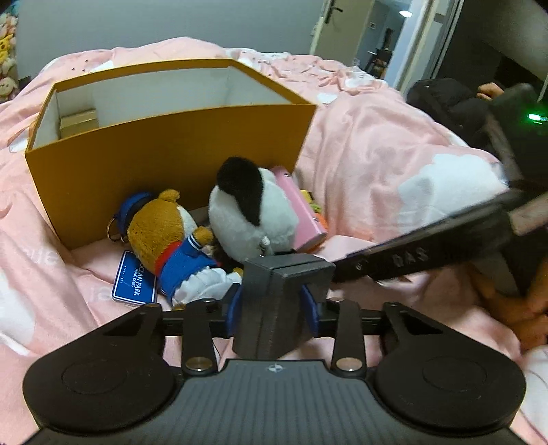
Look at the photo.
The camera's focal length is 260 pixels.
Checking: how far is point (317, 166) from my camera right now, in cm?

Around 33.2 cm

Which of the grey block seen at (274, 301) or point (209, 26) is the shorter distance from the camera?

The grey block seen at (274, 301)

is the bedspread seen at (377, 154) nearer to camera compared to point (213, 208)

No

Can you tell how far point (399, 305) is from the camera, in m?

Around 0.092 m

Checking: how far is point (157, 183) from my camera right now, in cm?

Around 21.3 cm

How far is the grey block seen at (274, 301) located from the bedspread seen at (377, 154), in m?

Around 0.237 m

